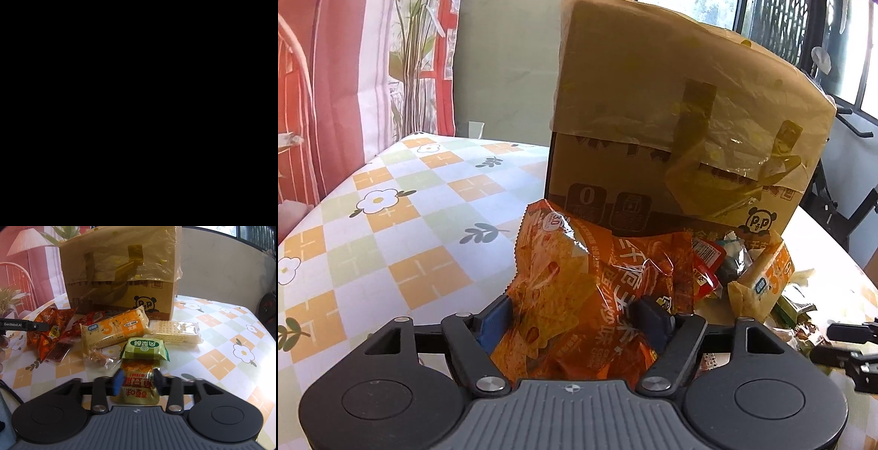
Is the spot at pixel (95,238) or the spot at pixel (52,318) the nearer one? The spot at pixel (95,238).
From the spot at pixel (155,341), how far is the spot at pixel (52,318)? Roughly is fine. 22 cm.
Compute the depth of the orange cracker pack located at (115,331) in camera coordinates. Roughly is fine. 21 cm.
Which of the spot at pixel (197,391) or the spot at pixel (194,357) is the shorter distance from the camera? The spot at pixel (197,391).
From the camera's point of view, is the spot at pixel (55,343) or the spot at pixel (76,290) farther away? The spot at pixel (76,290).
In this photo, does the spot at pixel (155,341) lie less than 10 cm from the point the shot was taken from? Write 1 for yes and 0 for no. 0
